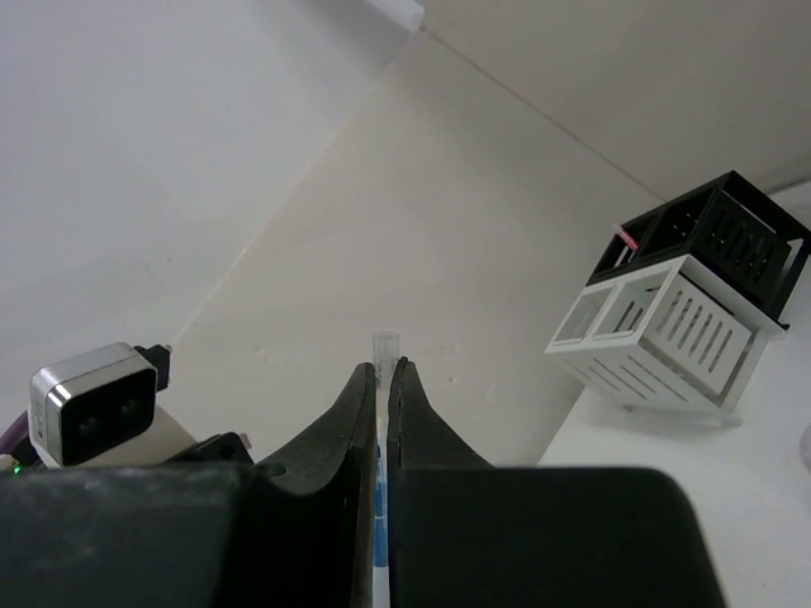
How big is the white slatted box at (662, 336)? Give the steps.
Actual size ≈ 20.1 cm
Edge pixels: (588, 286), (740, 389)
Apparent size = √((740 − 588)² + (389 − 286)²) = 184 px
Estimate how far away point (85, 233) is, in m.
0.74
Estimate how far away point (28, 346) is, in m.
0.71
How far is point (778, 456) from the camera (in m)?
0.41
